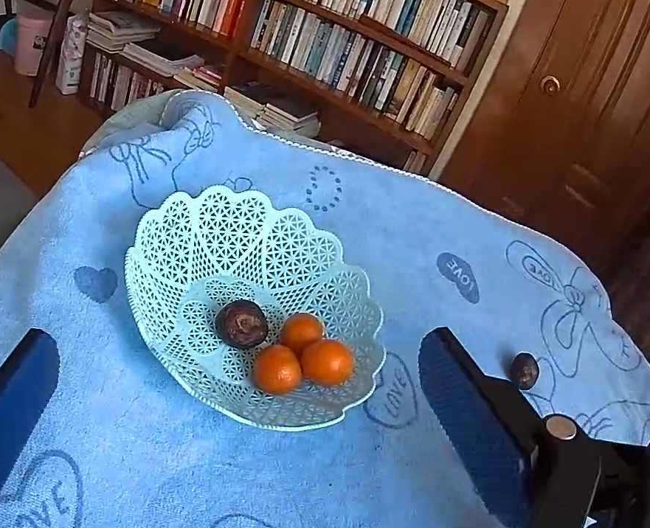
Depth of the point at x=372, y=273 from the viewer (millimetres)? 506 mm
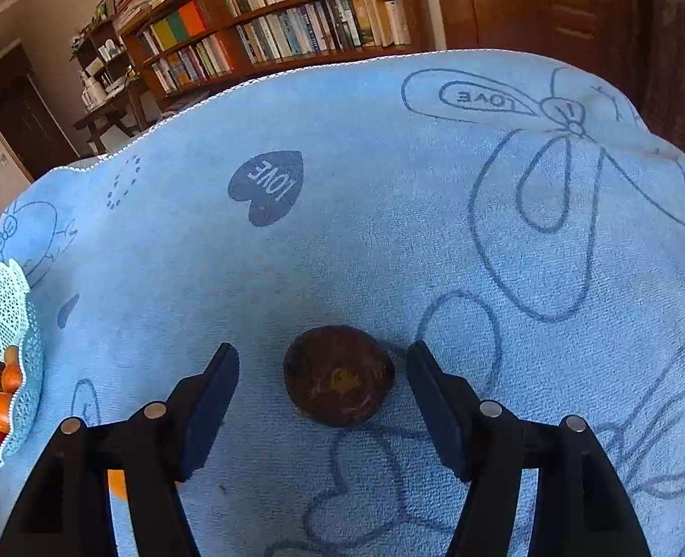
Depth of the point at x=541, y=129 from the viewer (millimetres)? 182 mm
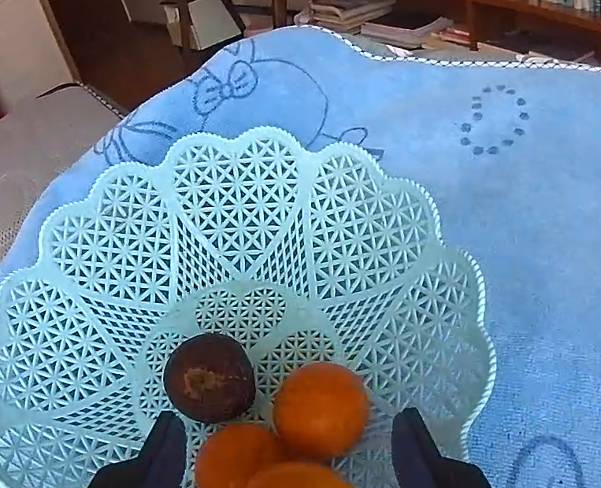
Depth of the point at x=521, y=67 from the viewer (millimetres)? 353 mm
